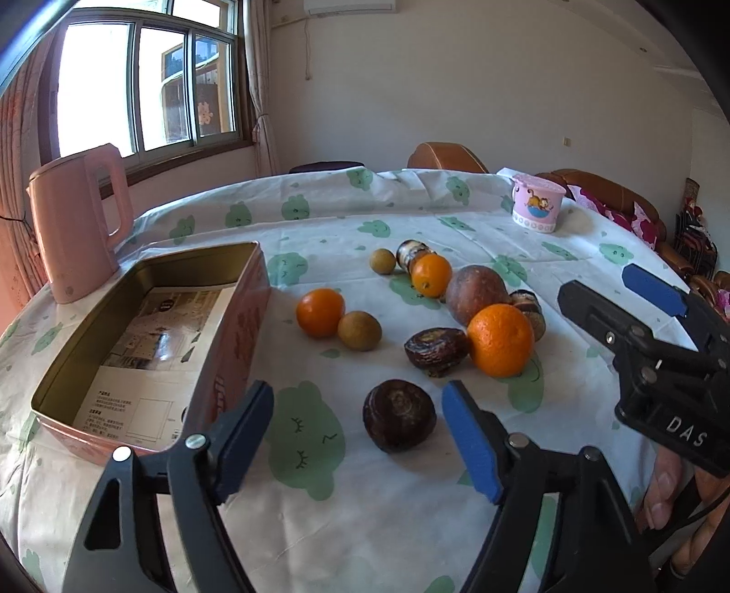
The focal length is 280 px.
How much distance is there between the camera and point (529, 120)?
177.1cm

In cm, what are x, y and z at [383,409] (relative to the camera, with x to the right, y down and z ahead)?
(1.3, 4.7, 12.8)

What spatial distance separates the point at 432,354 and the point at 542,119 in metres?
2.974

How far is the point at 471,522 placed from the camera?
0.094m

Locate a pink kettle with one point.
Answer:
(77, 218)

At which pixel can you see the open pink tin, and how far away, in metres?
(137,328), 0.207 metres

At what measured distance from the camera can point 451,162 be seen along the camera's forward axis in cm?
122.7

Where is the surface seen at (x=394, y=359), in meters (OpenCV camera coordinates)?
(0.025, 0.031, 0.182)

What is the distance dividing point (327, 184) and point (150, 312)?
1.075 ft

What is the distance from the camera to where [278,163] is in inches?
85.32

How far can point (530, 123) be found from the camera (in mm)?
1786

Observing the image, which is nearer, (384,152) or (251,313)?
(251,313)

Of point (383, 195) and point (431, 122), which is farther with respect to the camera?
point (431, 122)

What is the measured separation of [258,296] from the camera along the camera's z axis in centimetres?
21.0

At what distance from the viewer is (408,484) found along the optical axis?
0.114m

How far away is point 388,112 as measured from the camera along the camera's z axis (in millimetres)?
1971

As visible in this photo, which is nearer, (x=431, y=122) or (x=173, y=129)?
(x=173, y=129)

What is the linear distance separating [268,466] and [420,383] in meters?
0.101

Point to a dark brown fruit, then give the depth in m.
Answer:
(398, 414), 0.126 m

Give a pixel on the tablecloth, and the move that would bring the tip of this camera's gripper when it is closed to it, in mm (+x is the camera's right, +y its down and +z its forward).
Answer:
[410,510], offset (25, 56, -28)

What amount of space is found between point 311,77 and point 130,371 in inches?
106.03
